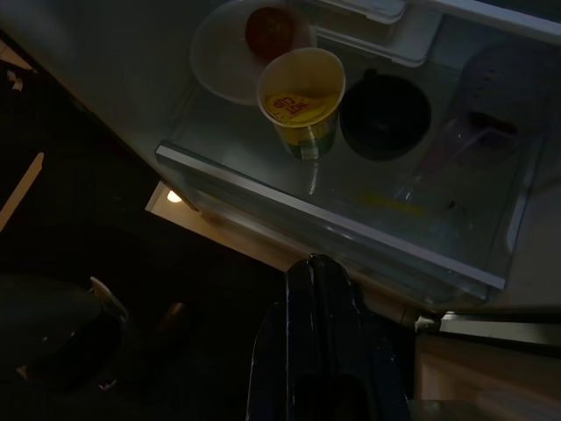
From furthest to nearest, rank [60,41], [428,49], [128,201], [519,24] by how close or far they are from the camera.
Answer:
[128,201], [428,49], [60,41], [519,24]

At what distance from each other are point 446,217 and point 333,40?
254 millimetres

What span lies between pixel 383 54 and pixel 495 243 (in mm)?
240

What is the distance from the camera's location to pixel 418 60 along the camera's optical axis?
384 mm

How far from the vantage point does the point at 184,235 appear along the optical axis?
0.88 metres

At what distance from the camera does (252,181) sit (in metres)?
0.41

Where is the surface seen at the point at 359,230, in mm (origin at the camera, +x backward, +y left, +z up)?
(-388, -87, -25)

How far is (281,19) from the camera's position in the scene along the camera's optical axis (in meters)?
0.42

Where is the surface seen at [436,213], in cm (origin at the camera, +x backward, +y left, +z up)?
(-40.8, -18.0, -0.7)

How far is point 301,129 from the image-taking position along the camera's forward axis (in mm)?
344

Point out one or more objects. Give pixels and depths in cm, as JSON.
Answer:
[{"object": "yellow cup", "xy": [301, 101], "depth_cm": 35.9}, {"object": "white plate", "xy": [223, 53], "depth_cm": 44.1}, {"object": "black bowl", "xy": [386, 113], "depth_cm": 38.4}]

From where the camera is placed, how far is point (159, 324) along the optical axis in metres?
0.79

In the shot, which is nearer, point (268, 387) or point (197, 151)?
point (268, 387)

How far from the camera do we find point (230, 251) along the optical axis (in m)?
0.86

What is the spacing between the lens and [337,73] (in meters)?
0.35

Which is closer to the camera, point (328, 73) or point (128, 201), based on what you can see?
point (328, 73)

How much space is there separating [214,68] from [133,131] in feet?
0.41

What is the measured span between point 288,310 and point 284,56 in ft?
1.08
